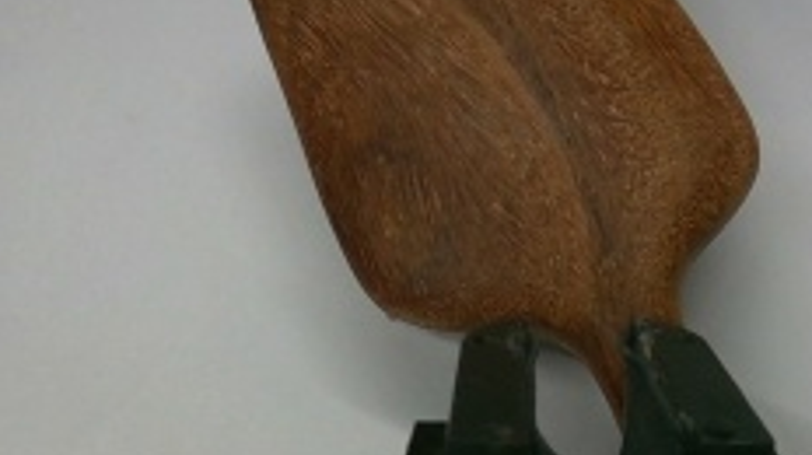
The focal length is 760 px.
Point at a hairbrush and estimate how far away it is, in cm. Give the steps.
Pixel: (488, 110)
Endpoints: (327, 206), (719, 66)
Span in the image = √((719 - 327)² + (206 - 66)²) = 416 px
True span ≈ 8.0 cm
Distance = focal length × true span / span in the image = 760 × 8.0 / 416 = 14.6 cm
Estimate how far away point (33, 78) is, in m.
0.24
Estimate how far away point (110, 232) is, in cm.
19.8
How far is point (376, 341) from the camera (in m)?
0.17
